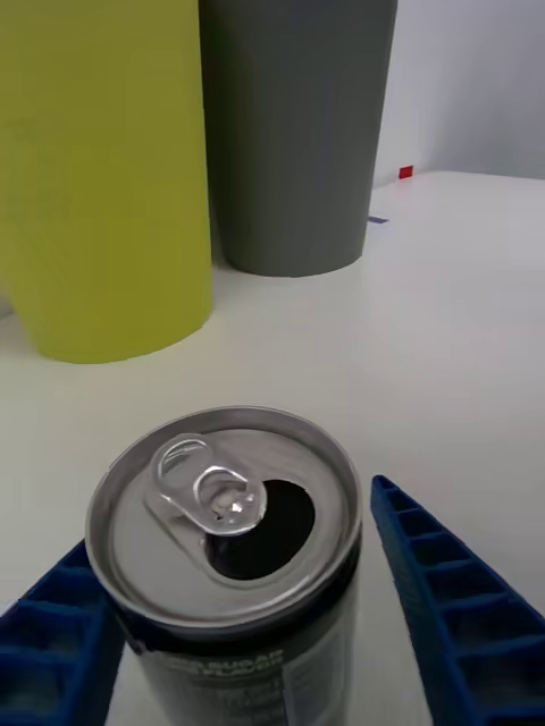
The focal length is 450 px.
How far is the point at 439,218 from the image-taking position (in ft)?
1.862

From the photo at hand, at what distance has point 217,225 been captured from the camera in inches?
18.12

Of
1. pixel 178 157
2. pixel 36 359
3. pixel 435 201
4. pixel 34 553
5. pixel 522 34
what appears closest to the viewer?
pixel 34 553

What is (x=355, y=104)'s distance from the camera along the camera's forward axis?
0.368 meters

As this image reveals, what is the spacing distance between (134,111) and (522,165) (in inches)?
40.67

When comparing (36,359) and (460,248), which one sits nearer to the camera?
(36,359)

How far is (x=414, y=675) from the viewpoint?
5.59 inches

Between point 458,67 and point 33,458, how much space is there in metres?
0.866

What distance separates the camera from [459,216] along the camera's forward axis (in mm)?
570

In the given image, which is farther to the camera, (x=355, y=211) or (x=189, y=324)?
(x=355, y=211)

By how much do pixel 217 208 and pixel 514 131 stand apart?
2.674ft

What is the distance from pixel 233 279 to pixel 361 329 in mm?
161

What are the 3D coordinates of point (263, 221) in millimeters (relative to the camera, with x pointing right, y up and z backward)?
(-7, 134, -416)

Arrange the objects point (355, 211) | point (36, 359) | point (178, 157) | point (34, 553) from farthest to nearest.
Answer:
point (355, 211) → point (36, 359) → point (178, 157) → point (34, 553)

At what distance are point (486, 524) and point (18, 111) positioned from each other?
30.2 cm

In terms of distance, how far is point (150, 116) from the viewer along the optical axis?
25.9 cm

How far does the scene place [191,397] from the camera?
288mm

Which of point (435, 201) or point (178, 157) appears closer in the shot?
point (178, 157)

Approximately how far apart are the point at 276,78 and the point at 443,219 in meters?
0.310

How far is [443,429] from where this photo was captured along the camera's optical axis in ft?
0.796

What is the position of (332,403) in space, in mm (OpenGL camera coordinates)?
(37, -23, -272)

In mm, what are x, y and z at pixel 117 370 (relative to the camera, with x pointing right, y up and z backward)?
(-112, -4, -325)

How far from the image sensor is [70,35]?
0.217 meters
